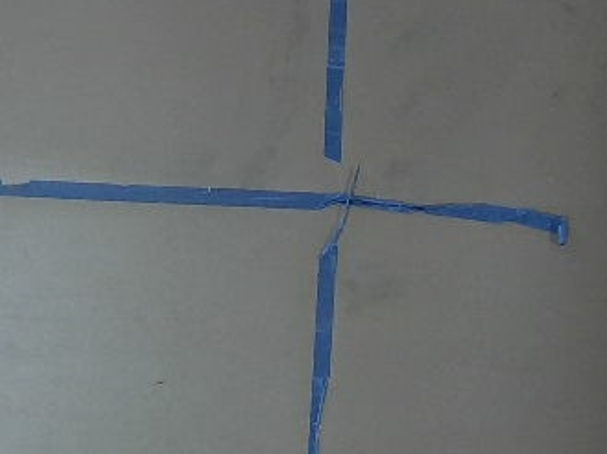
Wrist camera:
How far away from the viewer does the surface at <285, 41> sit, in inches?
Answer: The camera is 18.8 inches from the surface at <285, 41>.
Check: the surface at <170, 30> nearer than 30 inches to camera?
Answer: Yes.
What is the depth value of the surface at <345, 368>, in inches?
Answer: 19.6 inches, roughly.
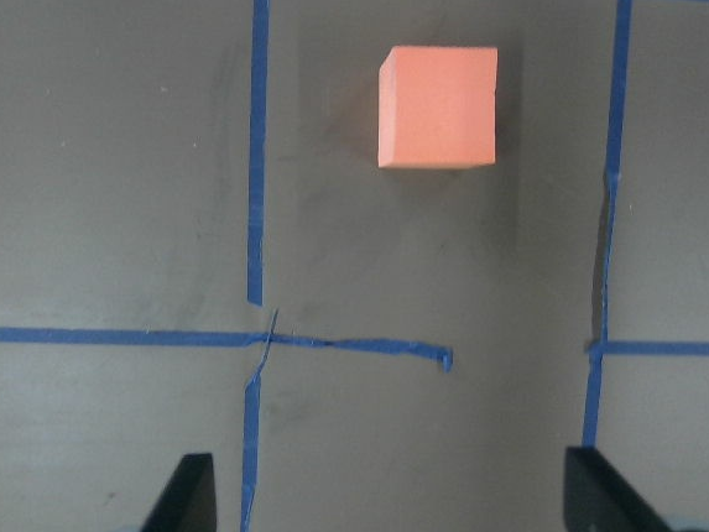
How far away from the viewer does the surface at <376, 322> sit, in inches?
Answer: The camera is 15.2 inches from the surface at <376, 322>.
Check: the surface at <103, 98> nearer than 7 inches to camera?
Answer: No.
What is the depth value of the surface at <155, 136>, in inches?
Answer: 14.1 inches, roughly.
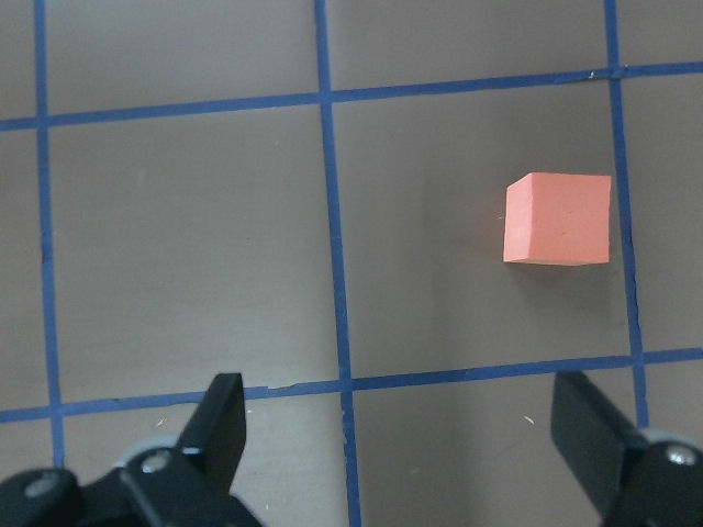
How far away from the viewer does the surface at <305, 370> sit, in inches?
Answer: The camera is 17.0 inches from the surface at <305, 370>.
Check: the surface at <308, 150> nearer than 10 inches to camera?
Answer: No.
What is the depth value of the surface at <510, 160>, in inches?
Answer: 17.2 inches, roughly.
